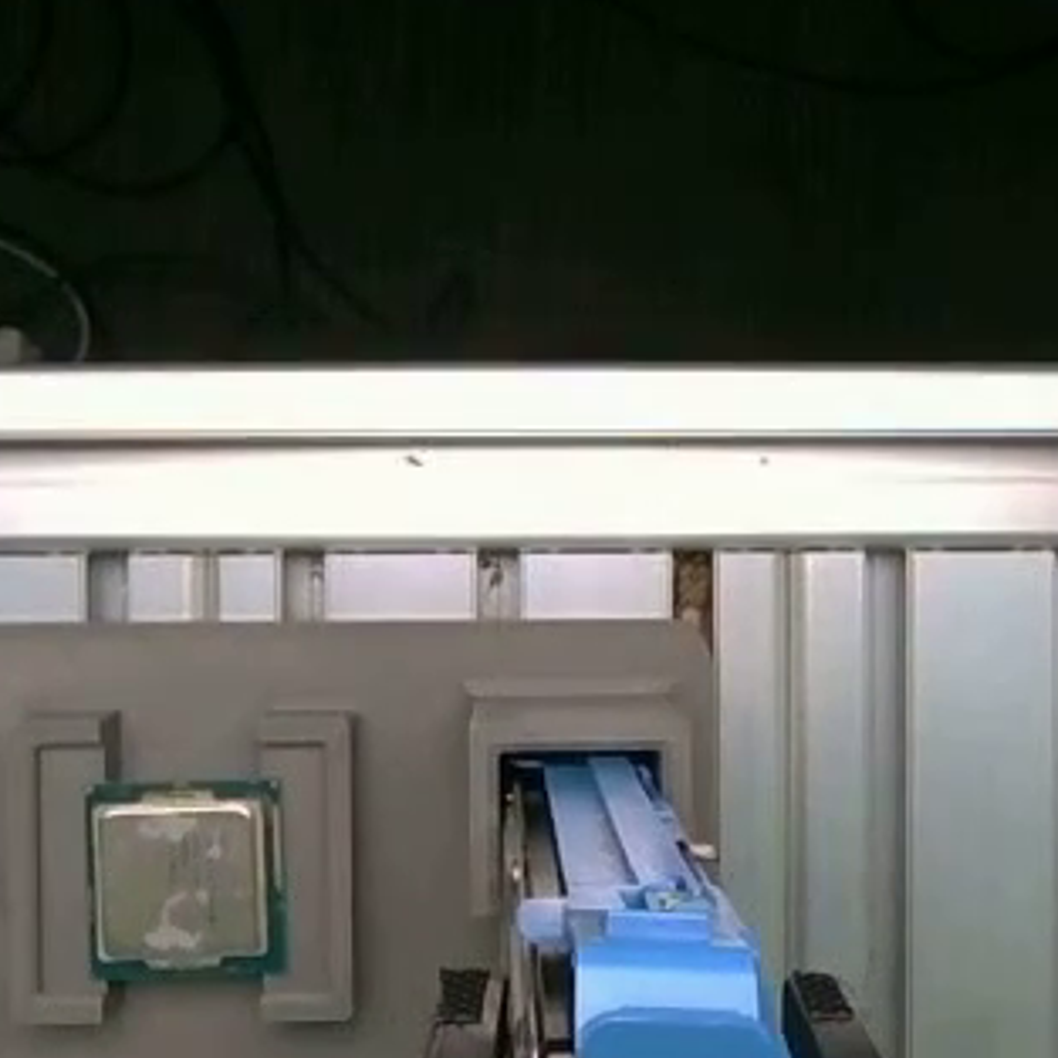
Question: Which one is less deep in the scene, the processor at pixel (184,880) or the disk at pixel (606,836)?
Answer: the disk

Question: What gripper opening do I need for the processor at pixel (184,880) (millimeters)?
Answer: 36 millimeters

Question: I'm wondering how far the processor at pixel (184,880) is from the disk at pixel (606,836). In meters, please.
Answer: 0.108 meters

